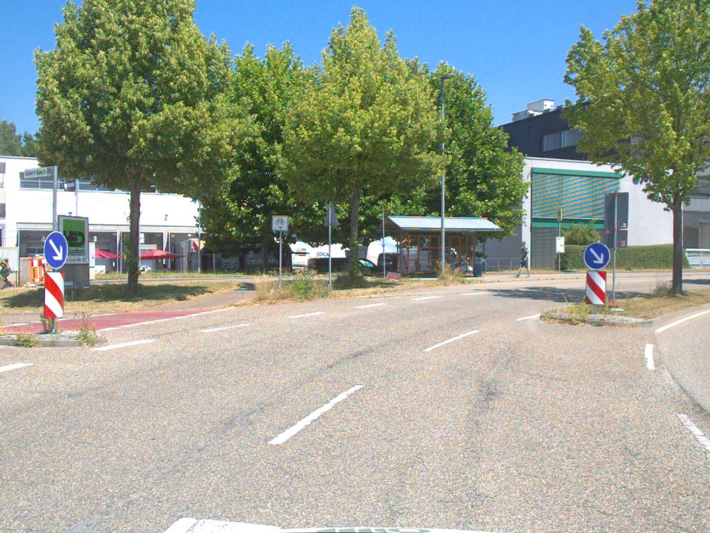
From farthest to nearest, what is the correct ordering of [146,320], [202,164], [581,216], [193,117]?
[581,216]
[202,164]
[193,117]
[146,320]

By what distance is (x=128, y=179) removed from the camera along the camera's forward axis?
73.4ft

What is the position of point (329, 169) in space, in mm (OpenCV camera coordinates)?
(-895, -3148, 24510)

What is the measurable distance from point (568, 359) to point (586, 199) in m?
39.6

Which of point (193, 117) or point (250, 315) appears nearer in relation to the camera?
point (250, 315)

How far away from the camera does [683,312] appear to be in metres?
19.3

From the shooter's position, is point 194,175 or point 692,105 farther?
point 692,105

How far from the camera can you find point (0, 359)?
32.3 ft

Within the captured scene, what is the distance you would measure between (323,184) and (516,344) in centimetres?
1340

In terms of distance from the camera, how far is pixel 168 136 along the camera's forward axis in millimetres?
20094

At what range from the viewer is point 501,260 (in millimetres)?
48496

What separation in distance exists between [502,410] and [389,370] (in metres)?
2.57

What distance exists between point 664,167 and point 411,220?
45.7 feet

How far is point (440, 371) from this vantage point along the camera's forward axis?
31.9ft

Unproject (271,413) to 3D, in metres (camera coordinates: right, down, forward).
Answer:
(-0.82, 1.38, 7.05)

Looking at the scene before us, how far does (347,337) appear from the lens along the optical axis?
13.1 metres

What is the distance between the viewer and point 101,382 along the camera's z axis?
8.39 metres

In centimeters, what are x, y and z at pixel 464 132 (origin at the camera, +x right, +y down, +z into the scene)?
(578, -674, 3804)

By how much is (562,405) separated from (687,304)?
14.4m

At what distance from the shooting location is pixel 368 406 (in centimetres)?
751

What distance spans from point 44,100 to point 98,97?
1423 millimetres

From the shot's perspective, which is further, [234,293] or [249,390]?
[234,293]

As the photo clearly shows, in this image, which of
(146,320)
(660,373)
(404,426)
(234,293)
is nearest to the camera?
(404,426)
